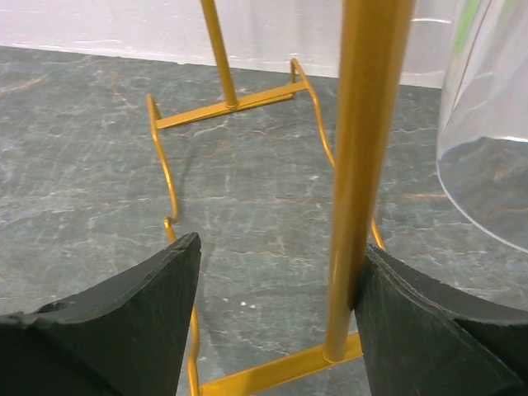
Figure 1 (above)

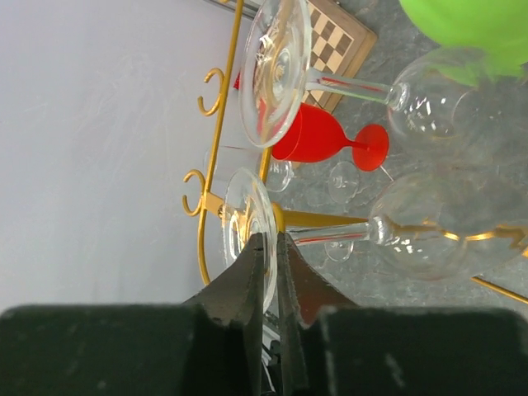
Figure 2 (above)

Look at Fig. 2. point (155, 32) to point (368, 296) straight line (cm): 68
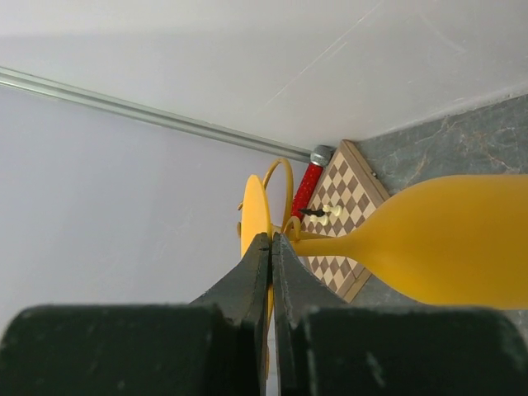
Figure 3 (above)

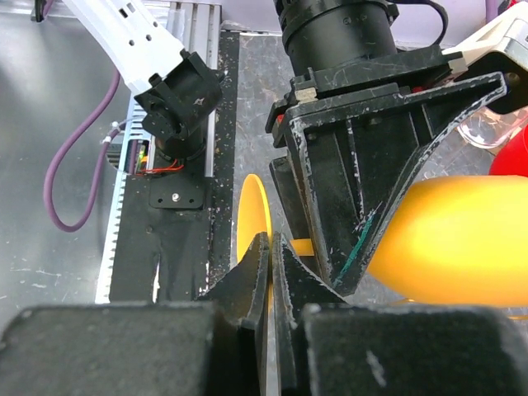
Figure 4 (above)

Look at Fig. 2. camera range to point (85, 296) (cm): 75
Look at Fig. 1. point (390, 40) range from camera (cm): 7
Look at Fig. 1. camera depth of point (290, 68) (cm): 44
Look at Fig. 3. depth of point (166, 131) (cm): 85
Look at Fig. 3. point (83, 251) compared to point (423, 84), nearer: point (423, 84)
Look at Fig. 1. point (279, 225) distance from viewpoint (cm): 30
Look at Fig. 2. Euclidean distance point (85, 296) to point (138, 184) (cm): 25
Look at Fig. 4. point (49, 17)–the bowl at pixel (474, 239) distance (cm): 72
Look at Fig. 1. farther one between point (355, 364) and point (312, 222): point (312, 222)
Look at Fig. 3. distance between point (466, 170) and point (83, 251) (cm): 75
